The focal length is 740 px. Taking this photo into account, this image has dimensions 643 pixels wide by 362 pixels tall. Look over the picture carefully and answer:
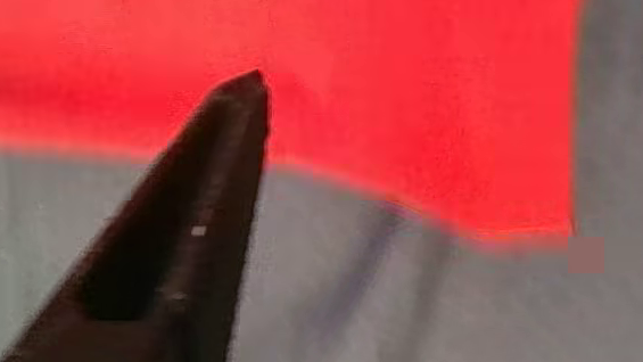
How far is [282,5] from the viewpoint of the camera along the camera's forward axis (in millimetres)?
170

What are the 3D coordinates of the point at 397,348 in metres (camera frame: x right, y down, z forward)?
(0.021, 0.045, 0.205)

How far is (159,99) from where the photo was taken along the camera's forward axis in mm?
190

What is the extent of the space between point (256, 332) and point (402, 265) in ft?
0.161

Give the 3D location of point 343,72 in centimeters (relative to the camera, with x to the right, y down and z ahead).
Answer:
(0.5, -2.6, 17.3)

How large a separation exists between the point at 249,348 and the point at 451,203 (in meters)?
0.077

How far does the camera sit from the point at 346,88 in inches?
6.88

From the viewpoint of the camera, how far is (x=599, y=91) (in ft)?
0.518

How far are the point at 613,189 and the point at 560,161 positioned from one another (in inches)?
0.59

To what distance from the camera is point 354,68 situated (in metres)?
0.172

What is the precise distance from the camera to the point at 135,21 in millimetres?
183

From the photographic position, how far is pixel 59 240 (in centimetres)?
21.5

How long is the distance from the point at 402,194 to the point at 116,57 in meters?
0.079

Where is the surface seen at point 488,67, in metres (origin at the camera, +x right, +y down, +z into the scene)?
(0.038, -0.026, 0.161)

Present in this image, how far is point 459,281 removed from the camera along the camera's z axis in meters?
0.189

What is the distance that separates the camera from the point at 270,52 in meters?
0.176

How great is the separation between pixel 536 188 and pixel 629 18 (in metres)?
0.045

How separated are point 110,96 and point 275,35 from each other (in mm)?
48
